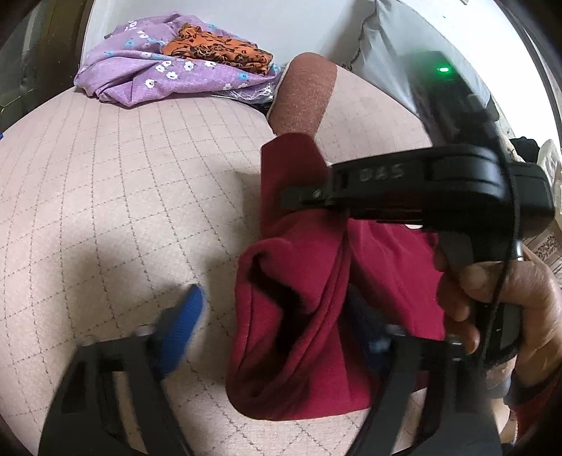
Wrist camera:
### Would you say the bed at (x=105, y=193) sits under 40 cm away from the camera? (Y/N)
Y

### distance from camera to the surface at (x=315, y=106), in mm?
The camera is 382 mm from the surface at (x=315, y=106).

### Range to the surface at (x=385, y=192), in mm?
Close to 73 mm.

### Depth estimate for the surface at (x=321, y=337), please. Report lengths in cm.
Close to 9.1 cm.

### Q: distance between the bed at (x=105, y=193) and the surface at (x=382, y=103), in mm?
Looks like 543 mm.

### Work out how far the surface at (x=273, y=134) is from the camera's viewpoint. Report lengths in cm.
Close to 39.8 cm.

